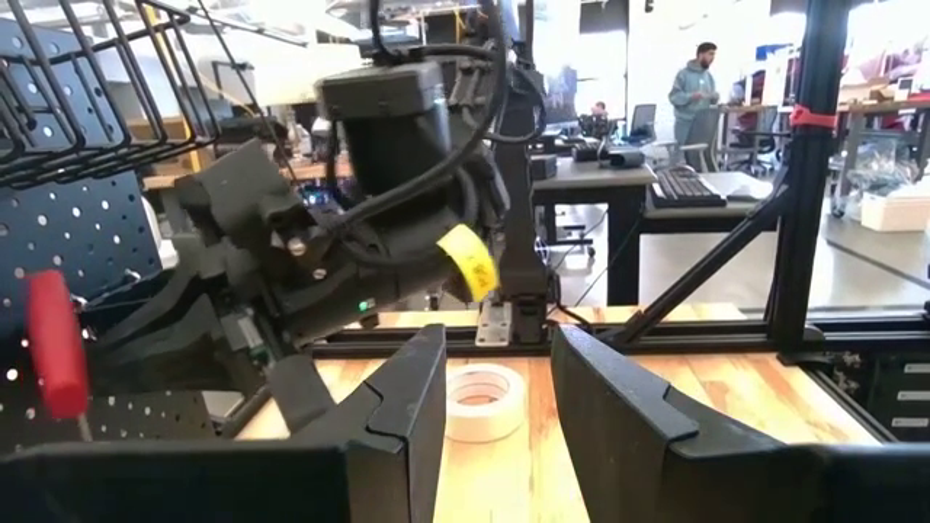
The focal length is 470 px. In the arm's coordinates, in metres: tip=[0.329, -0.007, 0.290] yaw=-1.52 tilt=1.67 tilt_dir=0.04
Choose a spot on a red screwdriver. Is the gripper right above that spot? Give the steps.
Red screwdriver: at (55, 346)
Going straight down, the gripper lands: below the image
Offset right in the image ~ -0.171 m
Offset up in the image ~ 0.065 m
Image right, in the arm's axes = (cos(yaw), sin(yaw)) = (cos(-1.52), sin(-1.52)) = (0.051, -0.999)
Image up, in the arm's axes = (-sin(yaw), cos(yaw)) = (0.999, 0.051)
Move = offset right * image right + offset up * image up = -0.171 * (0.051, -0.999) + 0.065 * (0.999, 0.051) = (0.056, 0.174) m
Goal = tip + move = (0.329, -0.007) + (0.056, 0.174) = (0.385, 0.167) m
Distance to move = sqrt(0.056**2 + 0.174**2) = 0.183 m
Lined up (within 0.02 m)? 0.183 >= 0.02, so no
